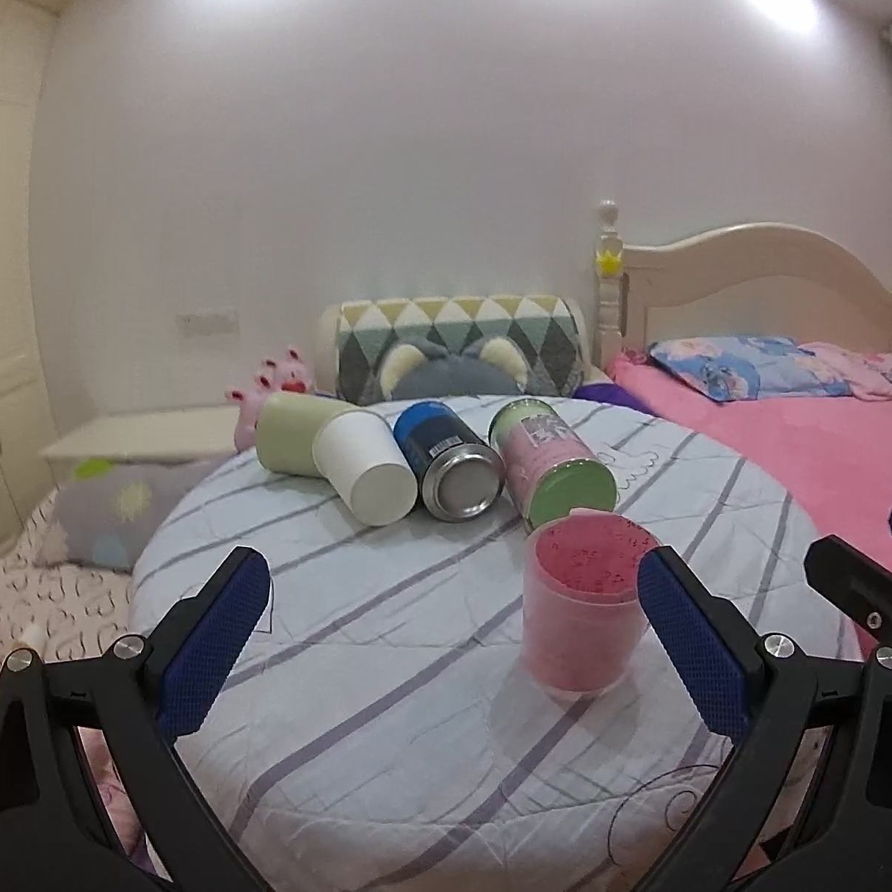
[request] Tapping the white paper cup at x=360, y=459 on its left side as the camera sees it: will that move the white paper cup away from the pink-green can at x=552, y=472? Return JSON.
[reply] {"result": "no"}
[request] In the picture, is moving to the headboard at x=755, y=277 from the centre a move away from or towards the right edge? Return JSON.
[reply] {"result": "towards"}
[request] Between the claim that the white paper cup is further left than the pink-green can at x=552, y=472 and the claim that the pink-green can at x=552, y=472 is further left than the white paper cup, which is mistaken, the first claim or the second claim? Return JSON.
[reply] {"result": "the second claim"}
